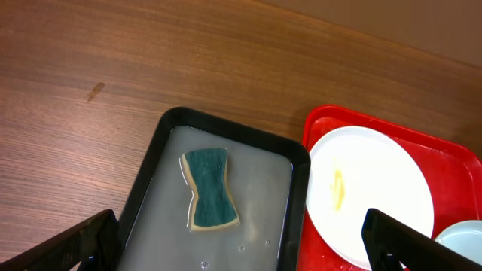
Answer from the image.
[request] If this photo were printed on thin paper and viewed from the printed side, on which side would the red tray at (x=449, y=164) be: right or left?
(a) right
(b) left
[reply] a
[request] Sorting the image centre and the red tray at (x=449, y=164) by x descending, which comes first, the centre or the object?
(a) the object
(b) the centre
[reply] a
